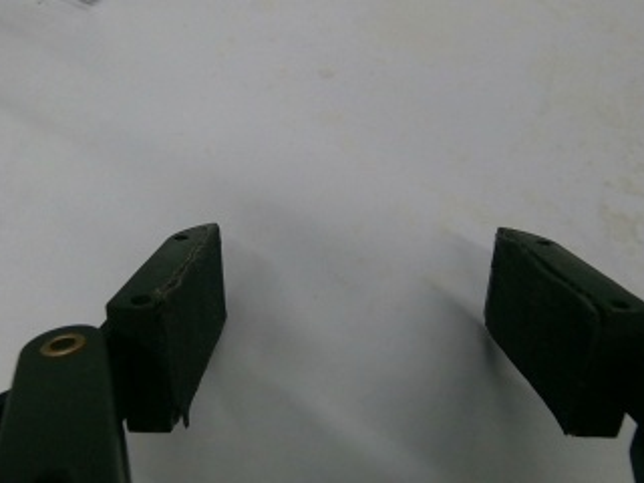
Query: Find the distance between pixel (490, 385) and the camera. Report lengths in centimetres. Roughly is fine.
Result: 10
Query: From where the camera stands, is pixel (564, 327) or pixel (274, 323) closer?
Result: pixel (564, 327)
Query: Camera distance of pixel (61, 137) in centimetres? Roughly is fine.
Result: 13
Query: Which sits in front relative to the camera, pixel (510, 123) or pixel (93, 184)?
Result: pixel (93, 184)
Query: camera to pixel (77, 310) distance pls
Report lengths in centimetres. Roughly is fine.
Result: 11
Query: Let me check the distance from pixel (61, 137) to pixel (564, 327). Report lengths in centimetres. Roughly is fine.
Result: 14
